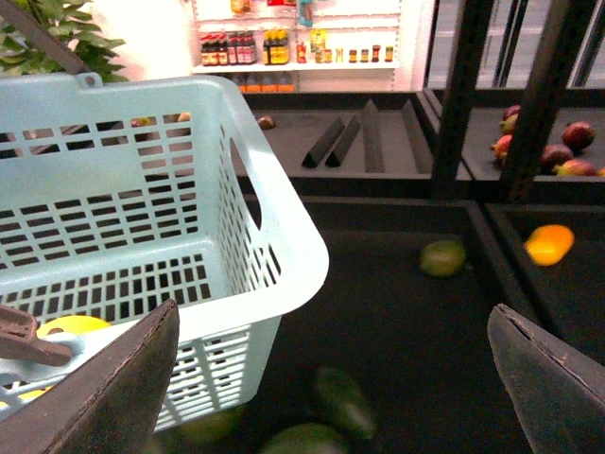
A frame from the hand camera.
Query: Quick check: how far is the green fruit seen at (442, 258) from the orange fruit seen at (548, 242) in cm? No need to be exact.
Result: 22
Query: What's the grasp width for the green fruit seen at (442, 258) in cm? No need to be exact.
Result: 9
